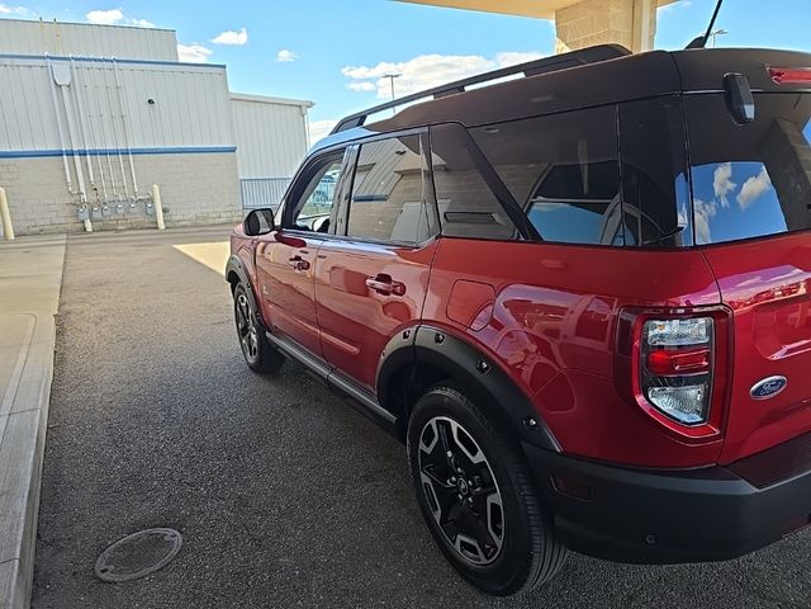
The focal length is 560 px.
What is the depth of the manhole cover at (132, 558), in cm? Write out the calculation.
Opposite edges: (94, 573), (182, 536)
Real size: about 42.5 cm
Size in the image = sqrt((182 - 94)^2 + (573 - 536)^2) = 95 px
Depth = focal length * real size / size in the image = 560 * 42.5 / 95 = 250.5 cm
